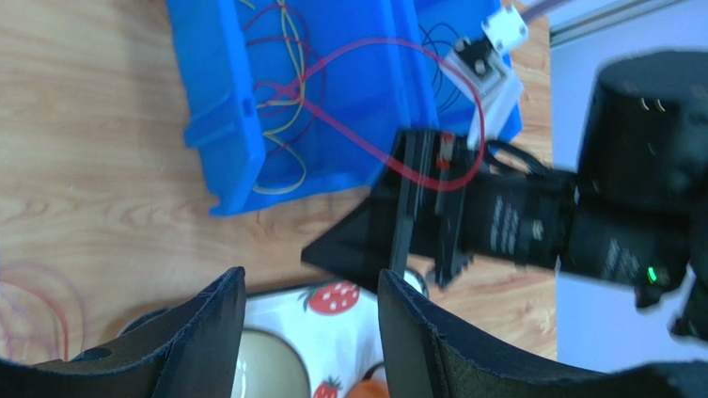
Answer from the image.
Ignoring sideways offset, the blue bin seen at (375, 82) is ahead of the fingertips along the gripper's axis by 22.9 cm.
